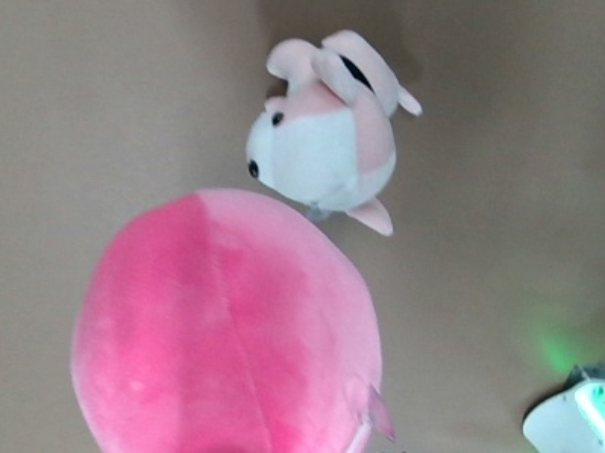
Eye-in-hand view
**Which one's nearer, the small pale pink-and-white puppy plush at 326,143 or the toy at 229,356?**
The toy.

**Which one's nearer, the surface at 29,214 or the surface at 231,367?**
The surface at 231,367.

**Which one's nearer, the surface at 281,55 or the surface at 484,200?**
The surface at 281,55.

